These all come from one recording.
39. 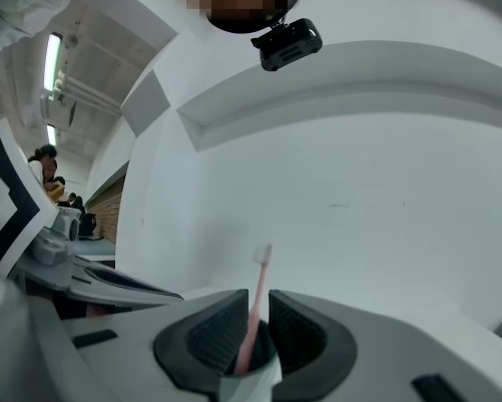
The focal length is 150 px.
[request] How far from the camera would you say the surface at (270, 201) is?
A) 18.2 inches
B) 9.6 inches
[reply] A
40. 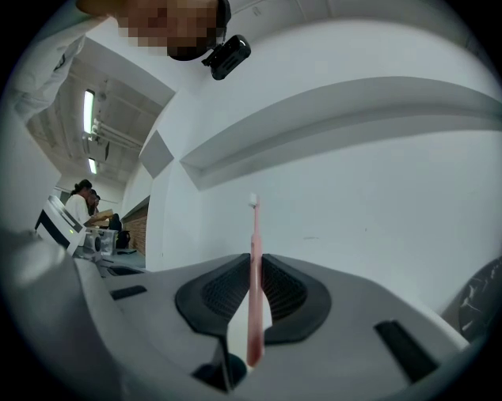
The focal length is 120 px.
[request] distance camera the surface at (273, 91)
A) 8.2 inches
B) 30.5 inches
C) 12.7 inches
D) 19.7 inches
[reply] C
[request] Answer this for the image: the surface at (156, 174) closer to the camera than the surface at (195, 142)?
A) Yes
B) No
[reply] B
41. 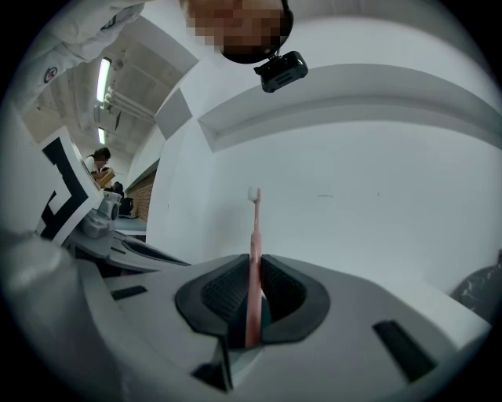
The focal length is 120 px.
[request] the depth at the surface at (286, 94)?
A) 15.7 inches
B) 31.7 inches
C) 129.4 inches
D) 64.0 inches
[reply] A
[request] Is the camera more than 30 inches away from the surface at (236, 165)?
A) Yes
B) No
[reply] B
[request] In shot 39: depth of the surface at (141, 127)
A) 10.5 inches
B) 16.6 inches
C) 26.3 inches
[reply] C
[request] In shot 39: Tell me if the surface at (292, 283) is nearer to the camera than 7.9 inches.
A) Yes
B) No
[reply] B
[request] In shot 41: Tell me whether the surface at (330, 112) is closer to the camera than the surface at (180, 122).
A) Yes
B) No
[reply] A
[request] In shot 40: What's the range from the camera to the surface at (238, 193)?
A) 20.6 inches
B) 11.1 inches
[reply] A
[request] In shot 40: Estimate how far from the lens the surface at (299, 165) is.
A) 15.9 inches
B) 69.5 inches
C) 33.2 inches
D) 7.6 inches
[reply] A
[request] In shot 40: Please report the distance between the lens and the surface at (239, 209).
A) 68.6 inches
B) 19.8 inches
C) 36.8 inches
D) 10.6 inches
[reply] B
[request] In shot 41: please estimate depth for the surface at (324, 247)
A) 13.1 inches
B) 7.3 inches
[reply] A
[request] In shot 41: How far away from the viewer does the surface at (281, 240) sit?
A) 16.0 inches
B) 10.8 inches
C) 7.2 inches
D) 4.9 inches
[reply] A
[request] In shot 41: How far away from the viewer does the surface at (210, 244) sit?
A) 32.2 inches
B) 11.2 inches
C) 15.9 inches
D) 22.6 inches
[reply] D
